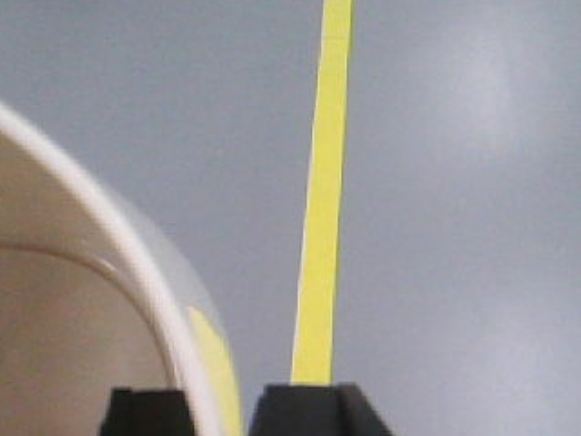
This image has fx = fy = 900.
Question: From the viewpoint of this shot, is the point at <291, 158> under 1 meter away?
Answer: no

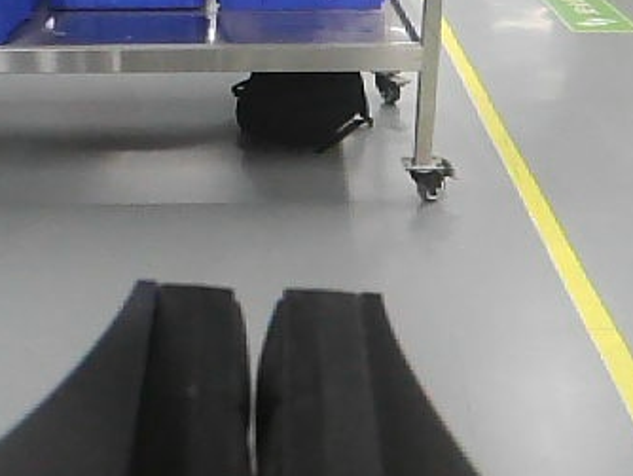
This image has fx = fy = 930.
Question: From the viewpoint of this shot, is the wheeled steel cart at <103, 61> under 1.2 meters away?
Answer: no

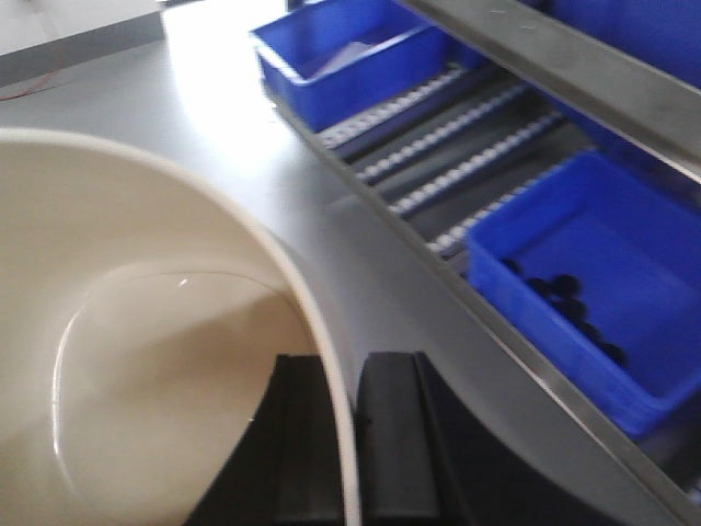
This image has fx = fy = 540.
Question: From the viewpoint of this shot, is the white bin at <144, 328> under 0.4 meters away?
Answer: yes

